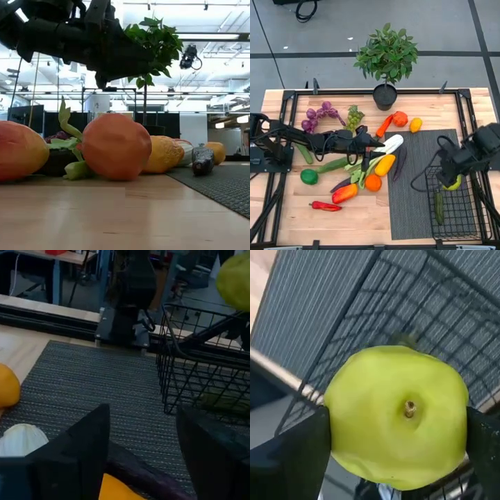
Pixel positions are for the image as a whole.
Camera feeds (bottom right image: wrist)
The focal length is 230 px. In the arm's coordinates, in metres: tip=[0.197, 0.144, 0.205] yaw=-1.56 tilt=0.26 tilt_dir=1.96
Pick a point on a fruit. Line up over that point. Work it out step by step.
Fruit: pixel (396, 417)
Spot straight below the gripper: (399, 414)
Offset right in the image ≈ 0.000 m
Offset up in the image ≈ 0.008 m
Image right, in the arm's axes = (cos(yaw), sin(yaw)) = (cos(-1.56), sin(-1.56)) = (0.011, -1.000)
Image up, in the arm's axes = (-sin(yaw), cos(yaw)) = (1.000, 0.011)
Move = offset right × image right + offset up × image up = 0.000 × (0.011, -1.000) + 0.008 × (1.000, 0.011) = (0.008, 0.000) m
Goal = tip + move = (0.197, 0.144) + (0.008, 0.000) = (0.205, 0.144) m
Distance to move = √(0.008² + 0.000²) = 0.008 m
Lined up already (within 0.02 m)? 0.008 < 0.02, so yes
